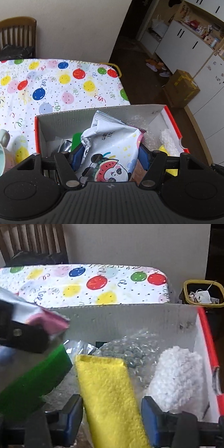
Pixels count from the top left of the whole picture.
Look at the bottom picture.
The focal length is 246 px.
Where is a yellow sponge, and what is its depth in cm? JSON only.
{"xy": [115, 409], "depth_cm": 12.9}
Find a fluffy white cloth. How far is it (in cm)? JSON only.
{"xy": [179, 380], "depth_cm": 19.3}
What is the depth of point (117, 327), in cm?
29.1
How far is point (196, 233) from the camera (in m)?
1.092
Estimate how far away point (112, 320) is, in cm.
28.5
